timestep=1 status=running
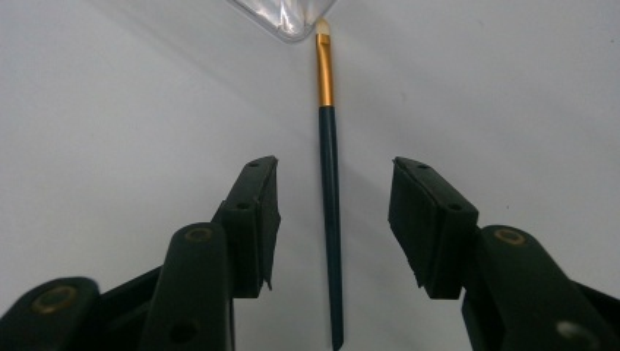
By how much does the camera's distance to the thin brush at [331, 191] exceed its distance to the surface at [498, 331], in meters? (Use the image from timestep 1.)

0.095

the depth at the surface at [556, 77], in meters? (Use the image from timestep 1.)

0.159

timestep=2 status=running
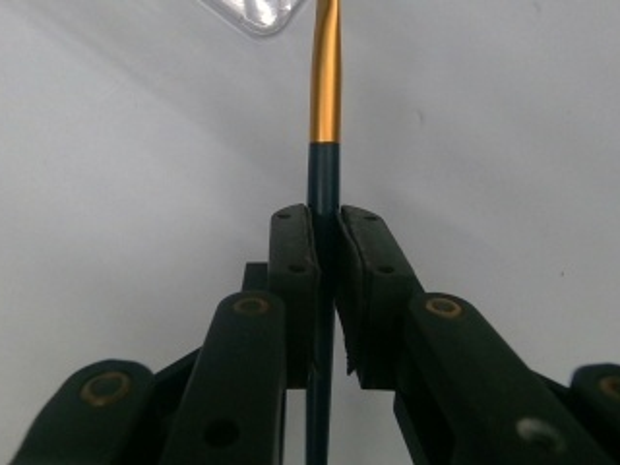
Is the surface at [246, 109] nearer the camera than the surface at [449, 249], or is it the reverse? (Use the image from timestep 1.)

surface at [449, 249]

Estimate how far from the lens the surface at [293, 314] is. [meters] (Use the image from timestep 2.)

0.070

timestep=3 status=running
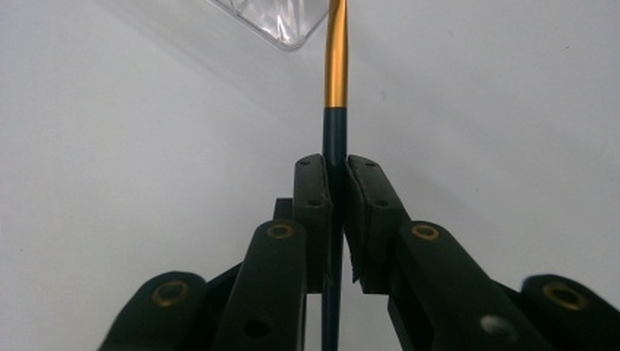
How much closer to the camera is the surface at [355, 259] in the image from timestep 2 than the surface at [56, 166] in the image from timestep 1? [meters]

0.073

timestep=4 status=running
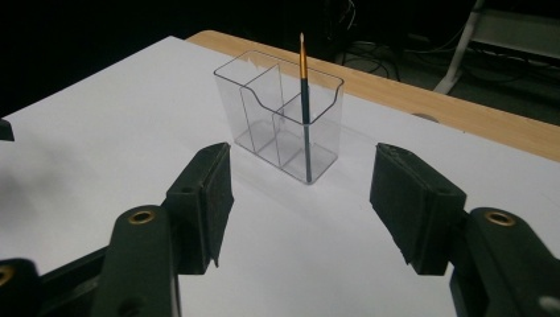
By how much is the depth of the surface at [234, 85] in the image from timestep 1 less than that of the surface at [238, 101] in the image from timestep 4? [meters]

0.150

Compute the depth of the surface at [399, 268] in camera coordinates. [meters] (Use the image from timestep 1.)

0.150

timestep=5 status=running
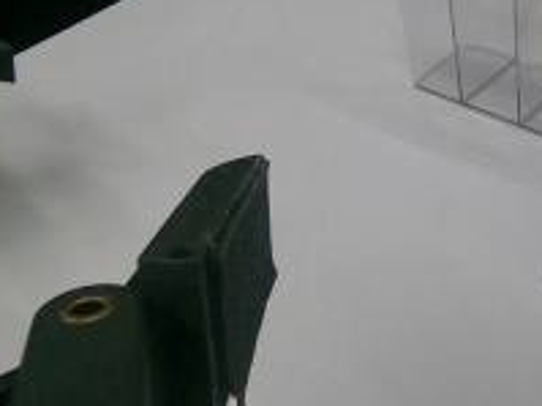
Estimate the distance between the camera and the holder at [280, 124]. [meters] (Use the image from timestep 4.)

0.276

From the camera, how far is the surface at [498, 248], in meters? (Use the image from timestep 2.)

0.149

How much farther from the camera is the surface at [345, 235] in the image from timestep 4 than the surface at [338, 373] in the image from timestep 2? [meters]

0.129

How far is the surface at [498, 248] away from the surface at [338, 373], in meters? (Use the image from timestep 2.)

0.070

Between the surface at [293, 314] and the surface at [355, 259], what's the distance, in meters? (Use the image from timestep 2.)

0.015

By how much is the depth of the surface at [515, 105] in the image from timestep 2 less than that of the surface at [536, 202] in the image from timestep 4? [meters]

0.127

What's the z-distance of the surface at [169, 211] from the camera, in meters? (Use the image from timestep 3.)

0.174

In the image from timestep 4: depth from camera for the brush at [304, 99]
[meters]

0.293

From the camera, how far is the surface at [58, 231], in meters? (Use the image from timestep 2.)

0.140

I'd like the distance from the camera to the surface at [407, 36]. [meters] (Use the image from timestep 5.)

0.347

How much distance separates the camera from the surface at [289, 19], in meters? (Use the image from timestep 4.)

1.618

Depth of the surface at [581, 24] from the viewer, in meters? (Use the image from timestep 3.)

0.184

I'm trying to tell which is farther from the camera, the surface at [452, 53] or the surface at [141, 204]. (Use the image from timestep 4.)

surface at [452, 53]

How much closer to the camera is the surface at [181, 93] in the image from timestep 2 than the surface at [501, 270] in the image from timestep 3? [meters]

0.026

